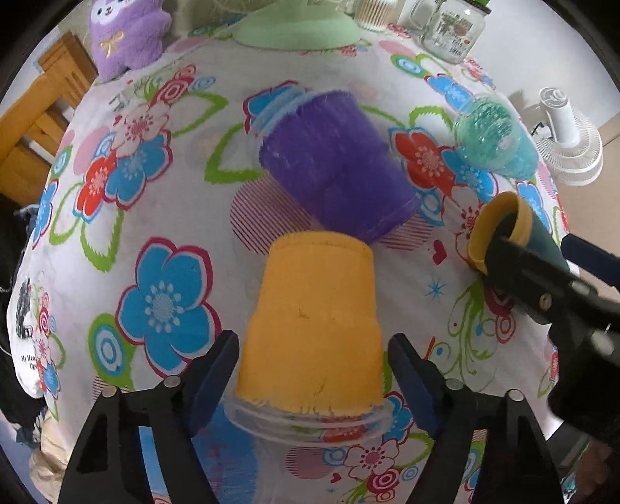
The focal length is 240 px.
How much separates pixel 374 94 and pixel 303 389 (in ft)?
0.80

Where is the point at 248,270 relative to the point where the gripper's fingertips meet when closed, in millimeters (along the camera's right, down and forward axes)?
(-39, -35, 12)

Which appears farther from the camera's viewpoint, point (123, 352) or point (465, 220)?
point (465, 220)

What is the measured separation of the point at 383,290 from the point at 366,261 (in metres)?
0.05

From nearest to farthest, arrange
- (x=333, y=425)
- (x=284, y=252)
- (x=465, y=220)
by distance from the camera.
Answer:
1. (x=333, y=425)
2. (x=284, y=252)
3. (x=465, y=220)

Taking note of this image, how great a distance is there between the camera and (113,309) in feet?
0.42

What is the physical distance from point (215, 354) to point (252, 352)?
0.055ft

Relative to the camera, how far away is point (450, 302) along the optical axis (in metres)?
0.15

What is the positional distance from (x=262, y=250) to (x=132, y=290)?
3.96 inches

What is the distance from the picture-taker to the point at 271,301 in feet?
0.31

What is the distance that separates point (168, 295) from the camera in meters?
0.14

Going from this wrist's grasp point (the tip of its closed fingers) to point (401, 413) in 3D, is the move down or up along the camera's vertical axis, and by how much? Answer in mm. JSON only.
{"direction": "down", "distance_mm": 64}

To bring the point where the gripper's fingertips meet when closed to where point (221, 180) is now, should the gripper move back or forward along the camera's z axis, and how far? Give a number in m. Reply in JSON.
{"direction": "forward", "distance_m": 0.020}

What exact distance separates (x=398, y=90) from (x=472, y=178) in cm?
11.7

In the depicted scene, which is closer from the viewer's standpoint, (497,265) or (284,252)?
(284,252)

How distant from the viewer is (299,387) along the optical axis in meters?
0.07

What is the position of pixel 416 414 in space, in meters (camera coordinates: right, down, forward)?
(0.040, 0.055, 0.072)

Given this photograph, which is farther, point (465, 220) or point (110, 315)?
point (465, 220)

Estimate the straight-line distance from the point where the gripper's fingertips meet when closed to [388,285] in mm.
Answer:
58

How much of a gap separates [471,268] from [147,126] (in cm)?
31.3

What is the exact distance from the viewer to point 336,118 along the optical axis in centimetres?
9.1

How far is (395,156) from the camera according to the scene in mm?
165

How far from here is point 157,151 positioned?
15.1cm

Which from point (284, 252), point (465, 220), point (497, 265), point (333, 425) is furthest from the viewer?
point (465, 220)

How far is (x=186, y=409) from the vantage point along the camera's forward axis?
60 mm

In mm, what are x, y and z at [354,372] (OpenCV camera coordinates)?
(15, 37, 79)

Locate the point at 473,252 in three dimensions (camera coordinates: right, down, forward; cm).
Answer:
(12.1, -1.4, 14.8)
